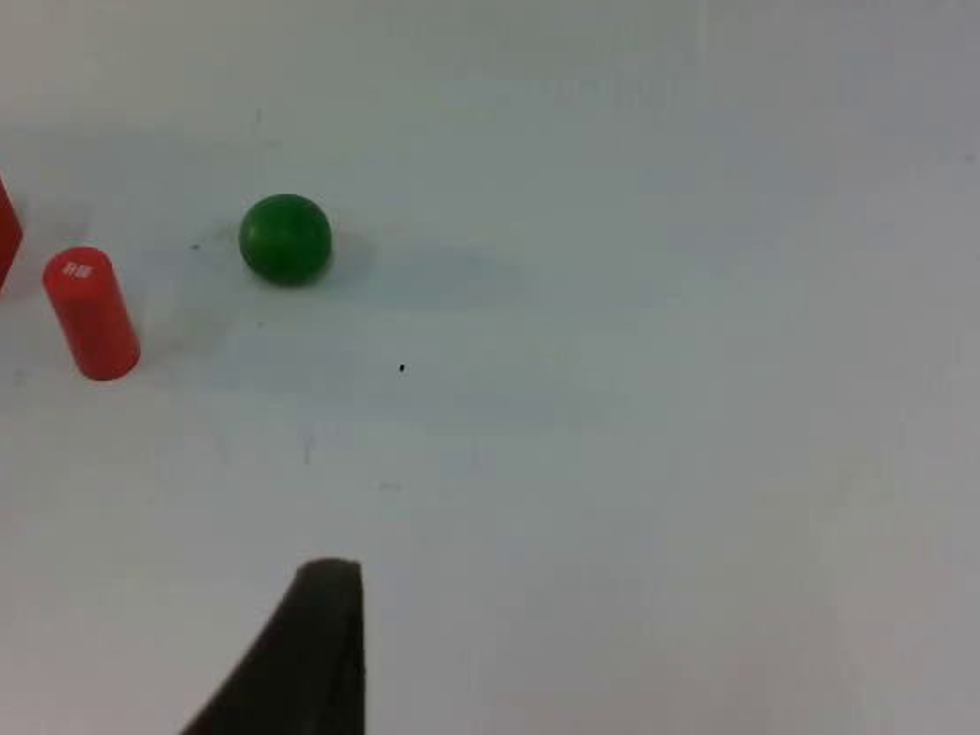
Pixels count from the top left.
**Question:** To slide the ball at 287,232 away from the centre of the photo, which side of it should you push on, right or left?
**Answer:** Right.

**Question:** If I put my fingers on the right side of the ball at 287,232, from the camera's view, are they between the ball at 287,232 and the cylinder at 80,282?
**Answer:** No.

